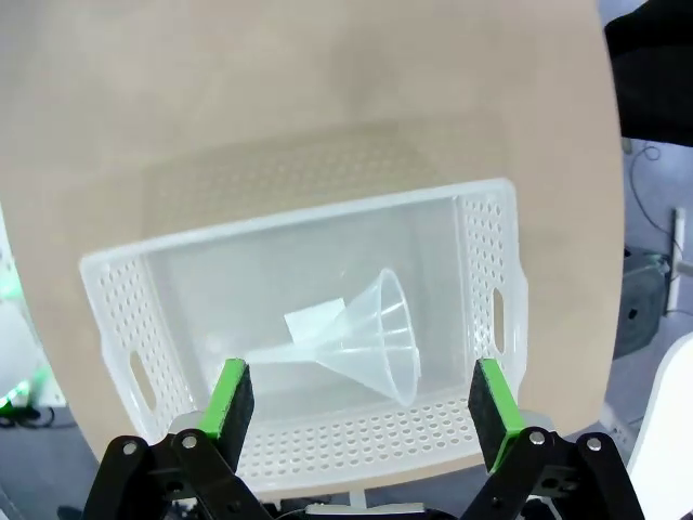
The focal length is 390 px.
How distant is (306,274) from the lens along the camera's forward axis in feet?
1.018

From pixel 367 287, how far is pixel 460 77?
7.38 inches

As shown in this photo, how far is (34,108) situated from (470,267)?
417mm

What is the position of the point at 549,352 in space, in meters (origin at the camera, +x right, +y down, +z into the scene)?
(0.202, 0.088, 0.352)

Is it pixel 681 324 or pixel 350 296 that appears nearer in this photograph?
pixel 350 296

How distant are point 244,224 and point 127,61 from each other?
6.90 inches

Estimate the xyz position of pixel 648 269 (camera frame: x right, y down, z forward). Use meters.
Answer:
(0.826, 0.011, 0.857)

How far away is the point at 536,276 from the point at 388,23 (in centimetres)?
25.2

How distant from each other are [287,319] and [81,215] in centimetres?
20.4

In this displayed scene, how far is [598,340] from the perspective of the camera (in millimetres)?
356

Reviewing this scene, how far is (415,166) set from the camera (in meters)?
0.295

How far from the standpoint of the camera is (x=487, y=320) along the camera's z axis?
11.62 inches

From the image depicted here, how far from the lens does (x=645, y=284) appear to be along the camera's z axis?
866 mm

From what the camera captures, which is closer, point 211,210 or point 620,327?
point 211,210

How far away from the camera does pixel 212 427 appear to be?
0.105m

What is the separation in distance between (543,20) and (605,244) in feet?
0.725

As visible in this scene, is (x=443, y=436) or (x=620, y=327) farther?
(x=620, y=327)

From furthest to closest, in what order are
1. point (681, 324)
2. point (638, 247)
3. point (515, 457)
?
point (681, 324)
point (638, 247)
point (515, 457)

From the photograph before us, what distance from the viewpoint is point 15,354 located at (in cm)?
39.9

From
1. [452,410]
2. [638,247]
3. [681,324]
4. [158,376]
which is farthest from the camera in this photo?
[681,324]

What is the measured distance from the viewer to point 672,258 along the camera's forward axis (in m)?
1.289

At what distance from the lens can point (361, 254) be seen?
310 millimetres

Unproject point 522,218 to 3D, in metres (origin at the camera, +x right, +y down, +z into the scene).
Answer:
(0.150, -0.040, 0.313)
